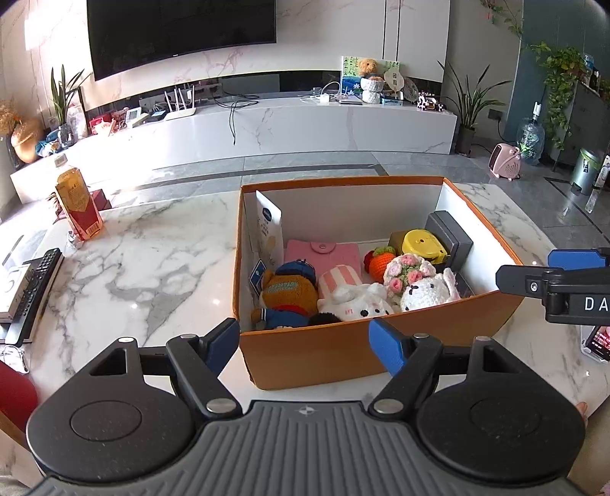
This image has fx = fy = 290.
Operator: Where in the image can you see an orange box?
Robot: column 343, row 355
Operator: Locate the marble table with one point.
Robot: column 145, row 252
Operator: Where along the depth axis is the spot at pixel column 90, row 230, counting from the camera? Answer in centimeters.
Robot: 42.1 cm
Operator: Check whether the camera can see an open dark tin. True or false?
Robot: false
